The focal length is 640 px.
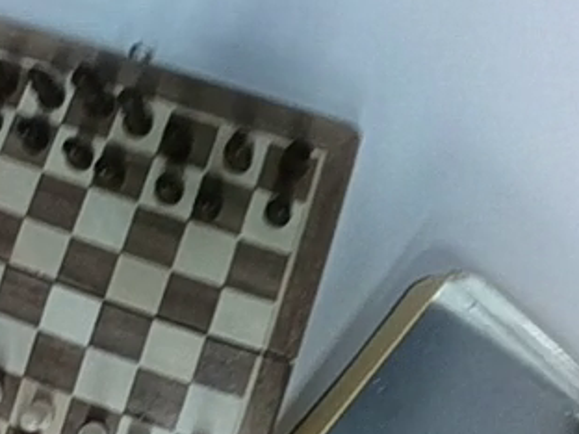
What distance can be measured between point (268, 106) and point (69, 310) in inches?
6.59

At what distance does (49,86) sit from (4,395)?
18.7cm

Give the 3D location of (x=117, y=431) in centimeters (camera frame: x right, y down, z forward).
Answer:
(-9.5, 12.2, 33.9)

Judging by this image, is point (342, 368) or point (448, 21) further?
point (448, 21)

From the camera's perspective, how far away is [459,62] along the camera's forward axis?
0.426 meters

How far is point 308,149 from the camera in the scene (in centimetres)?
37.5

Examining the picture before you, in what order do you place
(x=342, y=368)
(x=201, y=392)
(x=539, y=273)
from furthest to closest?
(x=539, y=273) → (x=342, y=368) → (x=201, y=392)

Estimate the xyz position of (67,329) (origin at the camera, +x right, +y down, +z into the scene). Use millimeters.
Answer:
(-124, 65, 344)

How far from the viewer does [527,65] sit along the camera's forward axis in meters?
0.432

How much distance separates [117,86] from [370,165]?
0.166 meters

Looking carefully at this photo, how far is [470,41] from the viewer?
430 mm

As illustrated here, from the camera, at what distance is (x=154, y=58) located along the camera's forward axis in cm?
40.1

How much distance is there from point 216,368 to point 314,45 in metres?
0.217

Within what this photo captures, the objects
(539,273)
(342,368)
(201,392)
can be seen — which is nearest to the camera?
(201,392)

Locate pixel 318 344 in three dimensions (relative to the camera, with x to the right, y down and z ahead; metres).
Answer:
(0.018, 0.077, 0.384)

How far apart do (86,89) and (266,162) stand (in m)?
0.117

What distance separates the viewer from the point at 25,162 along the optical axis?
35.6 centimetres

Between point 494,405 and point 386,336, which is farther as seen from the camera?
point 494,405

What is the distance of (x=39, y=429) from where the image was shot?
0.333 metres

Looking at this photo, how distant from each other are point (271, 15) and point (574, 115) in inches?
9.02

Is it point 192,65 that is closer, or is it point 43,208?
point 43,208

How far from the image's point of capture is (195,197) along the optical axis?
0.364m

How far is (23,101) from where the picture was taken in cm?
36.2
